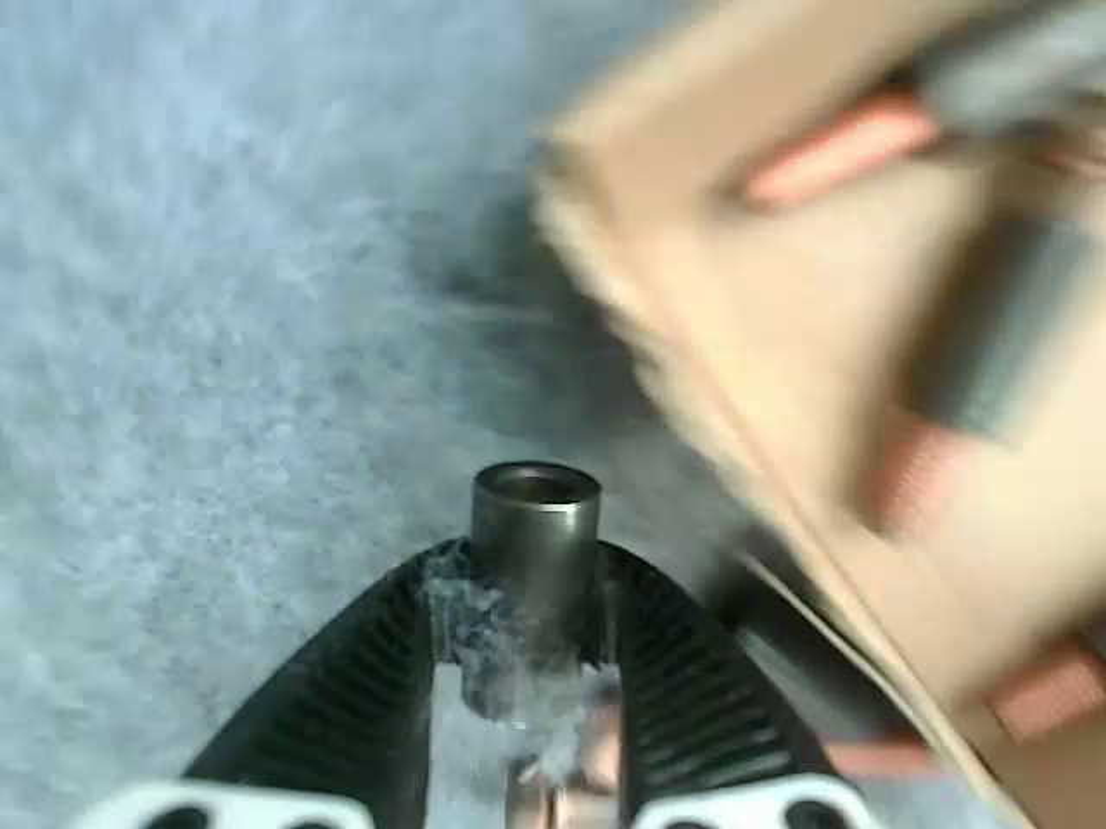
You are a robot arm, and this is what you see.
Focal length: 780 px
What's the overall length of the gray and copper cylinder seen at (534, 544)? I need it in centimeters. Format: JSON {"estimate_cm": 3.6}
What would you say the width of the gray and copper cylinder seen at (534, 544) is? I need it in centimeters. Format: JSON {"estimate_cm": 1.5}
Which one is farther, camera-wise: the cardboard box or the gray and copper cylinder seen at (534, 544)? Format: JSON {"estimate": "cardboard box"}
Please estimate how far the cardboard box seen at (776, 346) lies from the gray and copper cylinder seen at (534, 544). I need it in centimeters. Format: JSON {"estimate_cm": 6.0}
